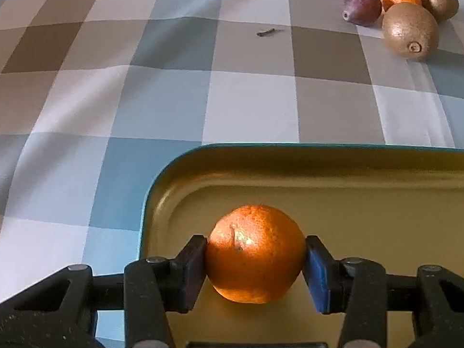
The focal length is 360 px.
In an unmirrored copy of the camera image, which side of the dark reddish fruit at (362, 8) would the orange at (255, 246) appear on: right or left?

left

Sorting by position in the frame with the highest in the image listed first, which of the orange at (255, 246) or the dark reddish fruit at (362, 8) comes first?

the dark reddish fruit

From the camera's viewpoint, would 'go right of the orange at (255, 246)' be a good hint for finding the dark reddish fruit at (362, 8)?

yes

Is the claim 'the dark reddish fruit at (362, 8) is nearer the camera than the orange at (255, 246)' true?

no

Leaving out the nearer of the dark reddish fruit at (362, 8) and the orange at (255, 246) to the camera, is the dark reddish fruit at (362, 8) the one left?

yes

